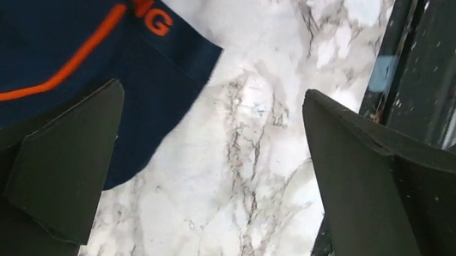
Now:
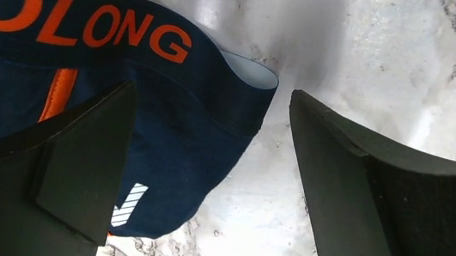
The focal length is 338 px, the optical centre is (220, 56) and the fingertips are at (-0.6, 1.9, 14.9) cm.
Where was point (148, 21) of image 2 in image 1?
[149, 4]
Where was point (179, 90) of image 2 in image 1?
[158, 54]
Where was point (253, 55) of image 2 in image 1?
[207, 36]
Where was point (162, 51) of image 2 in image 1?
[152, 26]
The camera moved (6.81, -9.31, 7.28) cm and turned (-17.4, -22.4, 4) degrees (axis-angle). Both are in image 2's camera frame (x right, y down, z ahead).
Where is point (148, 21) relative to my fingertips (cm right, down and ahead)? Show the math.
In image 1: (149, 4)
Lens distortion: small
Without the rotation = (149, 4) rotated by (17.4, 22.4, -4) degrees = (276, -109)
Shift in y = -109 - 21 = -130 px
Pixels from centre = -109 - 56 = -165 px
Depth = (focal length × move down - pixels from centre × move ahead) / shift = (338 × (-9.31) - (-165) × 7.28) / (-130) = (-3146.78 - (-1201.2)) / (-130) = -1945.58 / (-130) = 15.0 cm
Right of the camera = (x - centre x) × depth / focal length = (148 - 220) × 15.0 / 338 = -3.2 cm
Down from the camera = (y - centre y) × depth / focal length = (21 - 56) × 15.0 / 338 = -1.6 cm
Offset = (right, down, depth) - fingertips = (-3.2, -1.6, 15.0) - (-0.6, 1.9, 14.9) = (-2.6, -3.5, 0.1) cm
Is that point where the fingertips would close? no
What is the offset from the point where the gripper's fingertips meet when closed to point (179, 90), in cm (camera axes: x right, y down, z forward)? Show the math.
In image 1: (158, 54)
Lens distortion: small
Without the rotation = (158, 54) rotated by (17.4, 22.4, -4) degrees = (289, -54)
Shift in y = -54 - 90 = -144 px
Pixels from centre = -54 - 56 = -110 px
Depth = (focal length × move down - pixels from centre × move ahead) / shift = (338 × (-9.31) - (-110) × 7.28) / (-144) = (-3146.78 - (-800.8)) / (-144) = -2345.98 / (-144) = 16.3 cm
Right of the camera = (x - centre x) × depth / focal length = (179 - 220) × 16.3 / 338 = -2.0 cm
Down from the camera = (y - centre y) × depth / focal length = (90 - 56) × 16.3 / 338 = 1.6 cm
Offset = (right, down, depth) - fingertips = (-2.0, 1.6, 16.3) - (-0.6, 1.9, 14.9) = (-1.4, -0.3, 1.4) cm
Is that point where the fingertips would close? maybe
